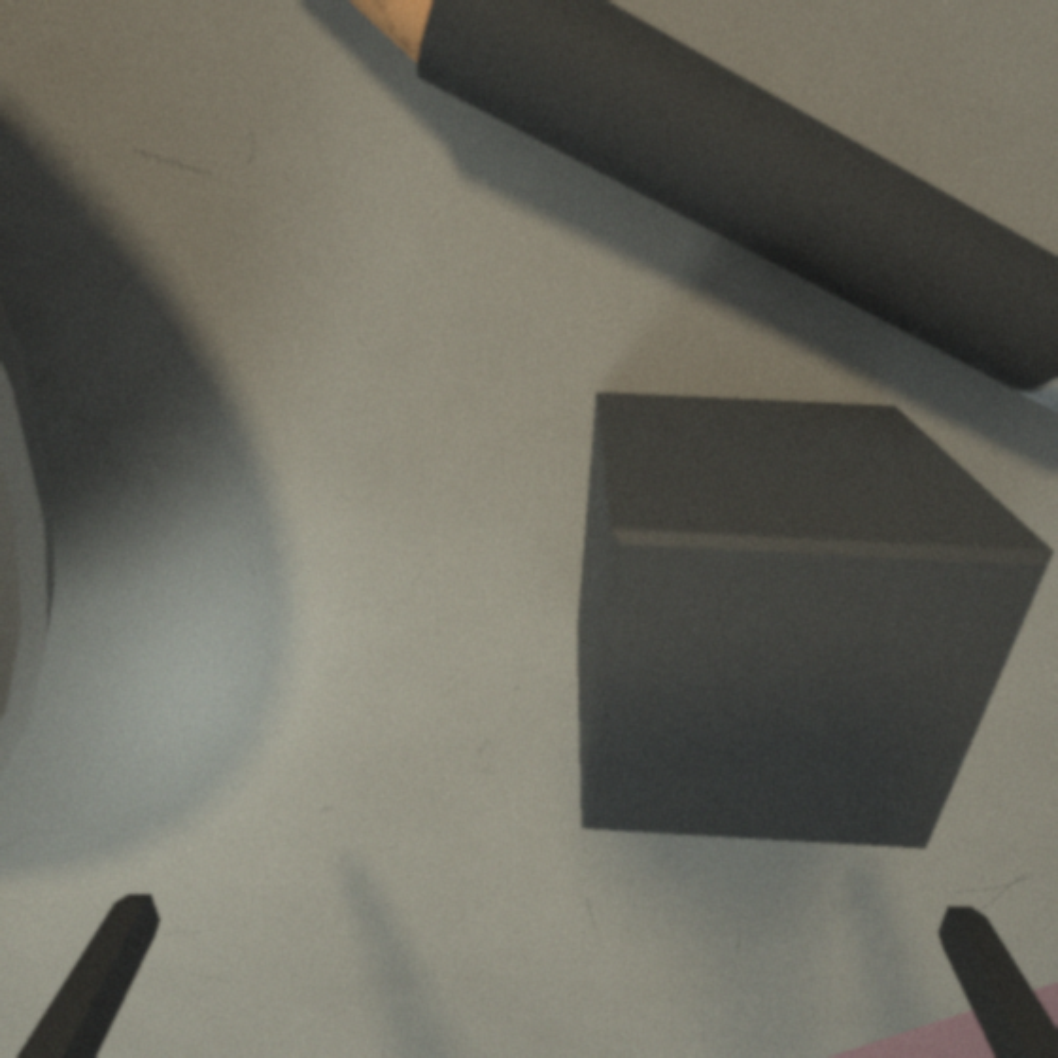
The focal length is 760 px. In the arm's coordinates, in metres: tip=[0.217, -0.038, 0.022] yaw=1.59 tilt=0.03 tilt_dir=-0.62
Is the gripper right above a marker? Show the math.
Marker: at (747, 170)
Where the gripper would land: (550, 678)
Gap right in the picture ~ 0.021 m
Gap up in the picture ~ 0.086 m
Picture right, in the arm's axes = (cos(yaw), sin(yaw)) = (cos(1.59), sin(1.59)) = (-0.019, 1.000)
Picture up, in the arm's axes = (-sin(yaw), cos(yaw)) = (-1.000, -0.019)
Move = gap right * picture right + gap up * picture up = 0.021 * (-0.019, 1.000) + 0.086 * (-1.000, -0.019) = (-0.086, 0.019) m
New position = tip + move = (0.217, -0.038) + (-0.086, 0.019) = (0.131, -0.019) m
Distance to move = sqrt((-0.086)**2 + 0.019**2) = 0.088 m
Lined up (within 0.02 m)? 0.088 >= 0.02, so no
